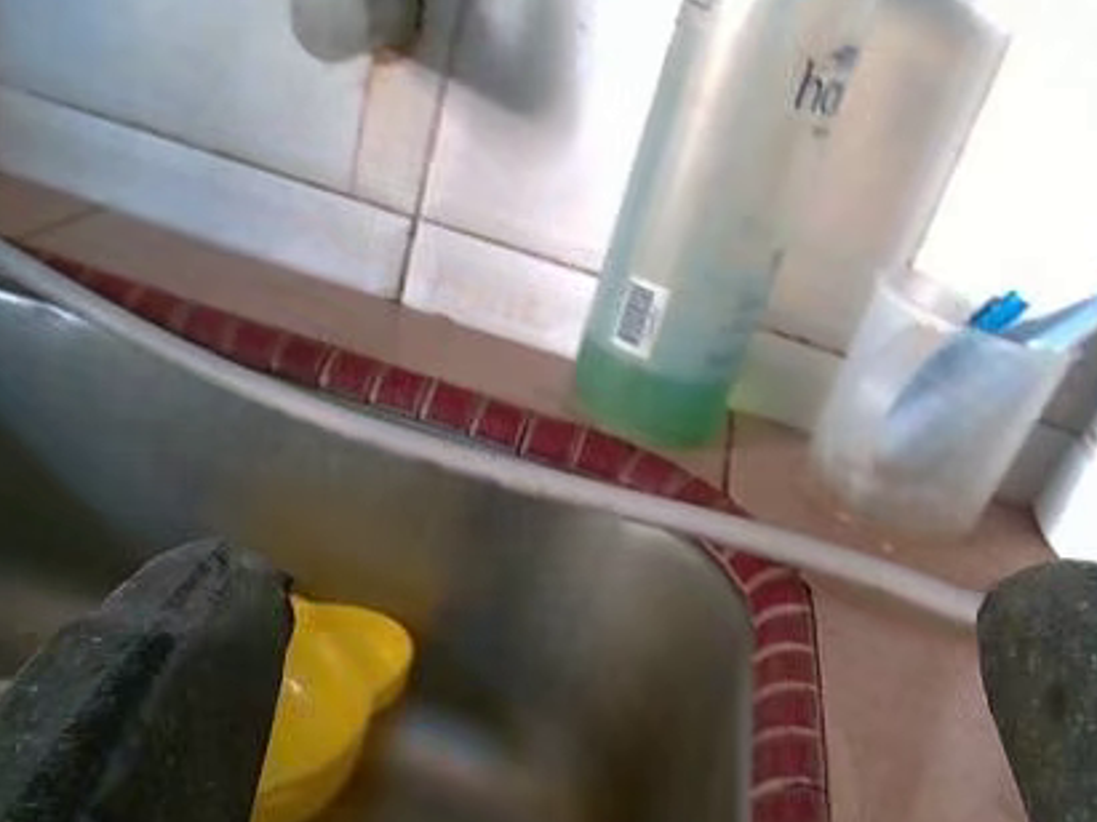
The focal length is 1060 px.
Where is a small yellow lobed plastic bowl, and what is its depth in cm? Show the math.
Position in the image: (348, 660)
Edges: (317, 816), (358, 607)
Size in the image = sqrt((358 - 317)**2 + (816 - 607)**2) = 213 px
Real size ~ 8.3 cm
Depth = focal length * real size / size in the image = 1060 * 8.3 / 213 = 41.3 cm
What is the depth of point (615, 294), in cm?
38.8
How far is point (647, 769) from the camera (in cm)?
36.6
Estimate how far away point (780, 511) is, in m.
0.384
